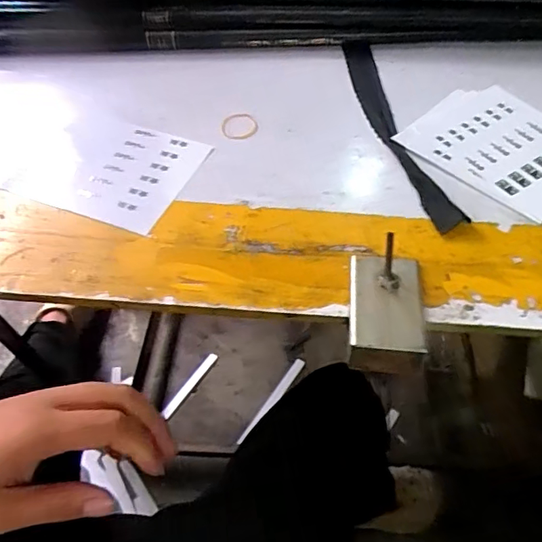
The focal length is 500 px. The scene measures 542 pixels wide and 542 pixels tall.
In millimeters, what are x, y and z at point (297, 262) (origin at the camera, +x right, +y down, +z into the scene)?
(23, -7, 423)

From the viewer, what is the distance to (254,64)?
596 millimetres

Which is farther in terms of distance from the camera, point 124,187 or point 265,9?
point 265,9

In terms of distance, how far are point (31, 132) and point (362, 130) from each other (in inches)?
15.51

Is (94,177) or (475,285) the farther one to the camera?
(94,177)

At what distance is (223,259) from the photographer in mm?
426

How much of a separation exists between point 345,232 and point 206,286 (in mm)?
131

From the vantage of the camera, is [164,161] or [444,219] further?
[164,161]

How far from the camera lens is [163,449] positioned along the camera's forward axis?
0.319 metres

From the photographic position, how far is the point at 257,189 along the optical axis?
47.0 cm

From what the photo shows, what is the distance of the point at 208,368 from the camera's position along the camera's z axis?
3.759 ft

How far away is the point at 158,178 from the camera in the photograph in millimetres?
487

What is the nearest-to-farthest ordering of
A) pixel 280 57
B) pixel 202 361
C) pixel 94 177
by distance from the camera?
1. pixel 94 177
2. pixel 280 57
3. pixel 202 361

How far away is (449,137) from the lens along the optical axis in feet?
1.636

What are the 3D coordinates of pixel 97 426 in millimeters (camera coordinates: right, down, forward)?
(-95, 85, 285)

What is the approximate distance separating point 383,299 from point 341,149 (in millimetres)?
181

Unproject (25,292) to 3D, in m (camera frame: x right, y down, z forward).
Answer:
(-0.198, 0.017, 0.415)

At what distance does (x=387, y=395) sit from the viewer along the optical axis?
105.9 cm

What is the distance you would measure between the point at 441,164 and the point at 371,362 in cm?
21.6

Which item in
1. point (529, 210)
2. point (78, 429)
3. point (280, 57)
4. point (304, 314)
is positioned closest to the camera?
point (78, 429)

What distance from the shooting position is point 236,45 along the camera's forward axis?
611 millimetres

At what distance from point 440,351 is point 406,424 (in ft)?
0.560

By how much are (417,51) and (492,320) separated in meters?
0.376
